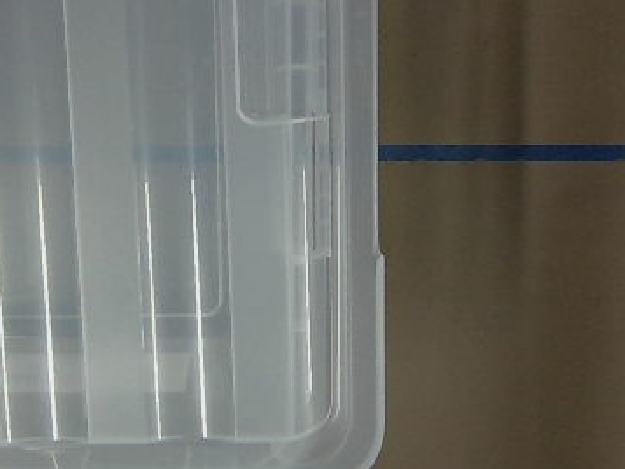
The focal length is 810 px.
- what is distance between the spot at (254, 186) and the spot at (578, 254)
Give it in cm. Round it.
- 26 cm.
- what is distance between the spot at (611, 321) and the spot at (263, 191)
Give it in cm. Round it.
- 29 cm.
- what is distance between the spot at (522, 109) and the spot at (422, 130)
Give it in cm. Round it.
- 6 cm.
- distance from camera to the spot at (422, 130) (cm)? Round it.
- 51 cm.
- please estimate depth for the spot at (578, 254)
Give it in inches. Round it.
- 21 in.
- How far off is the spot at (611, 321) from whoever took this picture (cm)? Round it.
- 53 cm.
